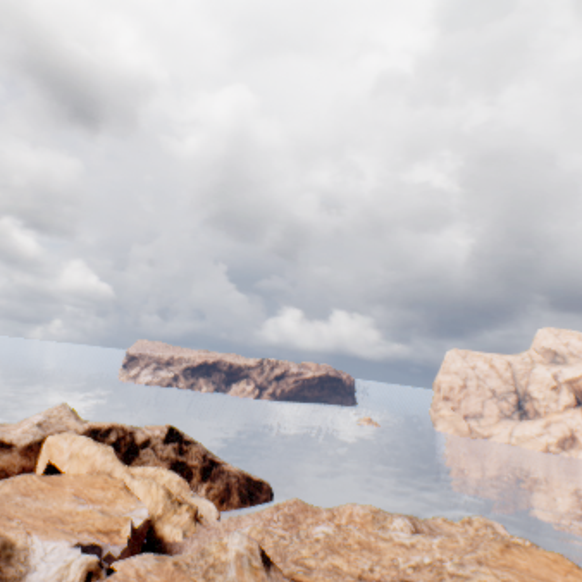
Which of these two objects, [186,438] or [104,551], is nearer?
[104,551]

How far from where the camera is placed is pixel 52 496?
4330 centimetres

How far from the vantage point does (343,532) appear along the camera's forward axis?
42.2m

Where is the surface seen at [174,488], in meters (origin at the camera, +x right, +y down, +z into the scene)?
(-12.28, 19.31, 57.69)

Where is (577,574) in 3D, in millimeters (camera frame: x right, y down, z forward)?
(15423, 15466, 37162)

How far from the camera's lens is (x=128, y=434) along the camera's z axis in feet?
230

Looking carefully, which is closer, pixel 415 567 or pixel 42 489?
pixel 415 567

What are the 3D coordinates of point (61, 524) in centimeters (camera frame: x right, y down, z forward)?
(-1600, 1568, 3857)

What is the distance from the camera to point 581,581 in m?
36.6

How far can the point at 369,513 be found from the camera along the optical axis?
55452 mm

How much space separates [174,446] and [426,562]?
43750 millimetres

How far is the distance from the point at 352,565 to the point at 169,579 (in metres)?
14.2

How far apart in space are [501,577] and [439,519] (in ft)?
94.2

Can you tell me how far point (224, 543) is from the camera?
2951 cm

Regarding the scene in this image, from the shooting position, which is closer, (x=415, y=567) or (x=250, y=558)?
(x=250, y=558)

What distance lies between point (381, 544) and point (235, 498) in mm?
41708

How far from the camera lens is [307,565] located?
37604 mm

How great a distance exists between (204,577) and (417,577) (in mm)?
12665

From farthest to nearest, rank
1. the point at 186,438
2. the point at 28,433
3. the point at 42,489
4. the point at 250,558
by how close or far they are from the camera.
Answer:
the point at 186,438 > the point at 28,433 > the point at 42,489 > the point at 250,558

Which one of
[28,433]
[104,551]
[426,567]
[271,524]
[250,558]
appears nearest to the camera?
[250,558]

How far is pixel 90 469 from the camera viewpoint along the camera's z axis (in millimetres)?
54090

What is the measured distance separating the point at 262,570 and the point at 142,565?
5.76m

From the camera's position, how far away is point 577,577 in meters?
36.8
